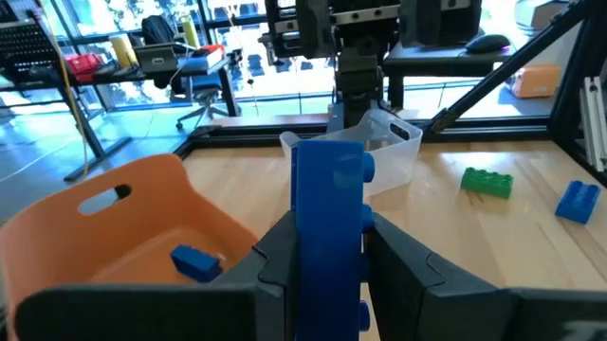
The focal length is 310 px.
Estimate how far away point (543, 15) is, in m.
2.523
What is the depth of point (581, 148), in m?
0.518
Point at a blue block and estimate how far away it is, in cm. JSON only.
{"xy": [580, 198], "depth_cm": 39.8}
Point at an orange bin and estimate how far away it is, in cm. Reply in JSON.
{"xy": [66, 246], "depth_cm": 36.0}
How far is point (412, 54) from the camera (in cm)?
93.7
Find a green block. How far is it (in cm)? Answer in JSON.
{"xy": [487, 183], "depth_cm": 44.6}
